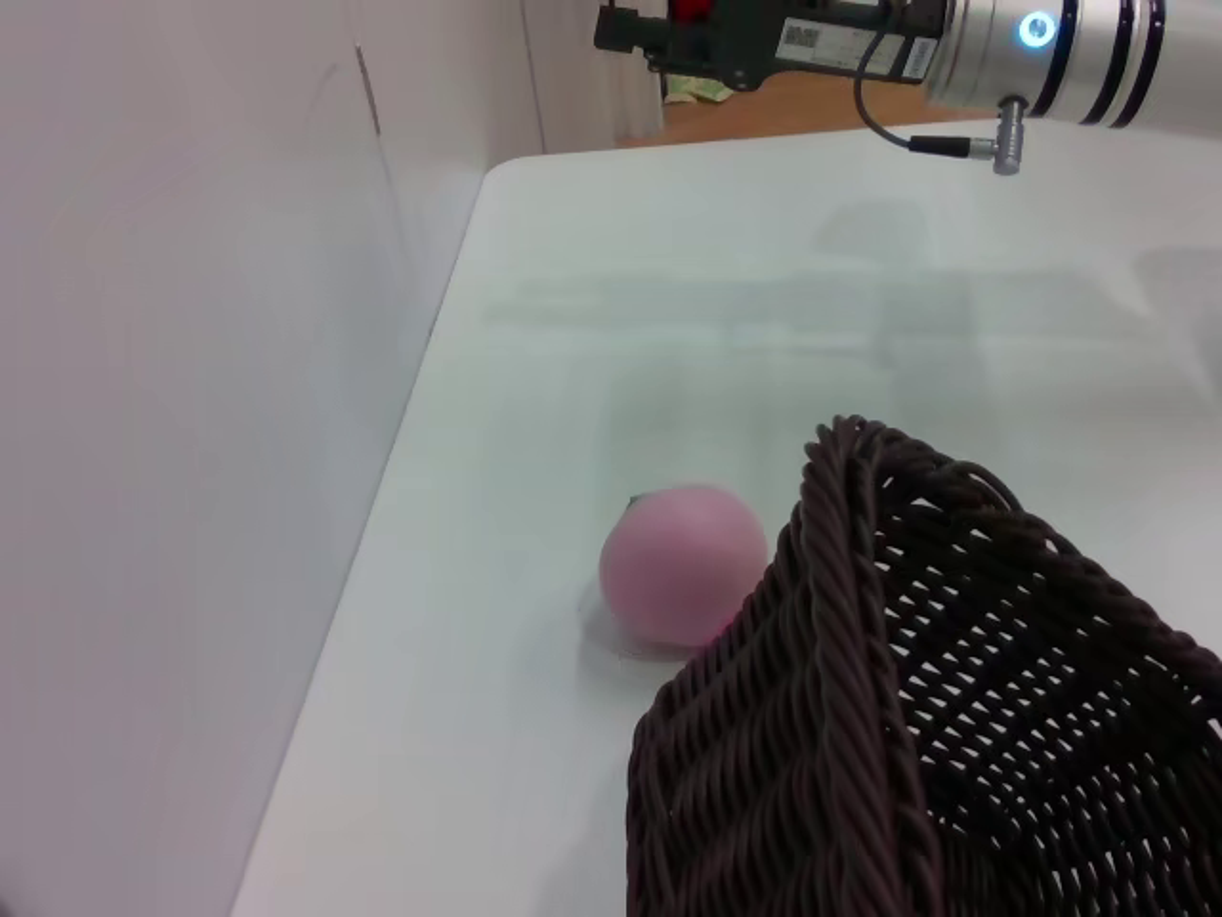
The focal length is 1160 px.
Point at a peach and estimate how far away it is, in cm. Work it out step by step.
Location: (682, 562)
Opposite edges: (632, 633), (729, 493)
Apparent size = √((729 - 632)² + (633 - 493)²) = 170 px
True size ≈ 6.6 cm
Depth = focal length × true size / apparent size = 1160 × 6.6 / 170 = 45.0 cm
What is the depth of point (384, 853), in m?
0.405
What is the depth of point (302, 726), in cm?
44.9
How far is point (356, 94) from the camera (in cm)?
53.4
